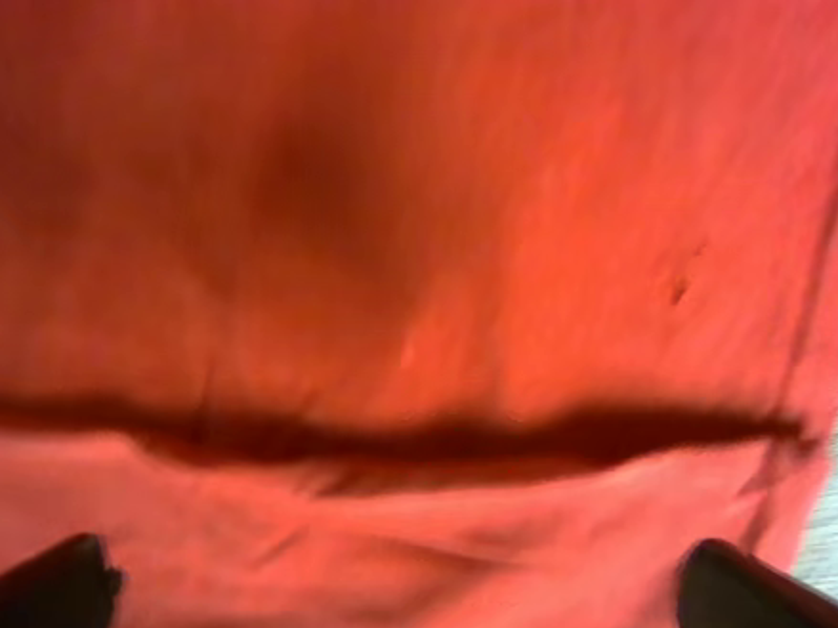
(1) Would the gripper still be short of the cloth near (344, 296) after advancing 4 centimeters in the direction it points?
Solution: Yes.
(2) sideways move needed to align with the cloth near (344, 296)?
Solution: Left 0.014 meters.
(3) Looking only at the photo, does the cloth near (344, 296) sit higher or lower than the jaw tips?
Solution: Higher.
